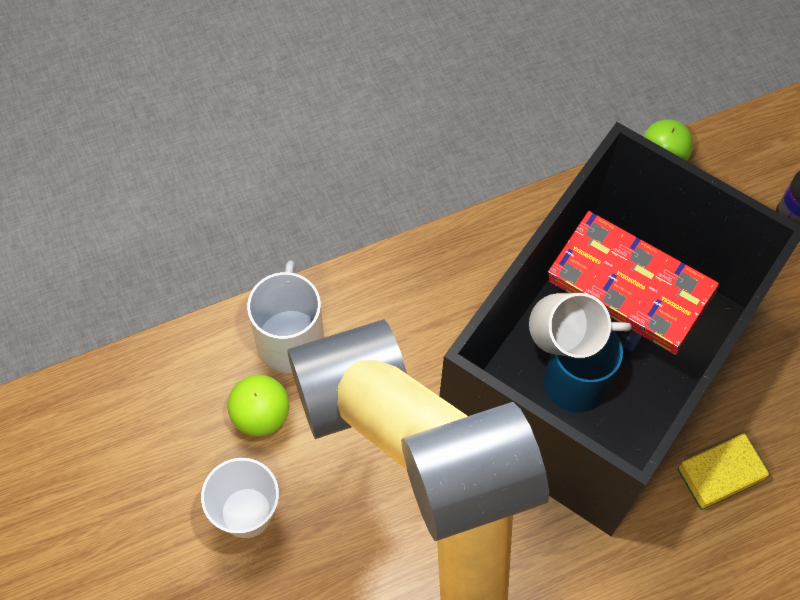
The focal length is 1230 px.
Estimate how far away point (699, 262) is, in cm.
162.0
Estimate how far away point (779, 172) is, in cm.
173.4
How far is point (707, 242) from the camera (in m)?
1.572
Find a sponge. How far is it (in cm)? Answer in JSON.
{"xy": [722, 471], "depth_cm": 151.5}
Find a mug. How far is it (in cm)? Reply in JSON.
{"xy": [284, 316], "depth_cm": 162.6}
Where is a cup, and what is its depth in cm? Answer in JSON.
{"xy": [240, 497], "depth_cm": 152.2}
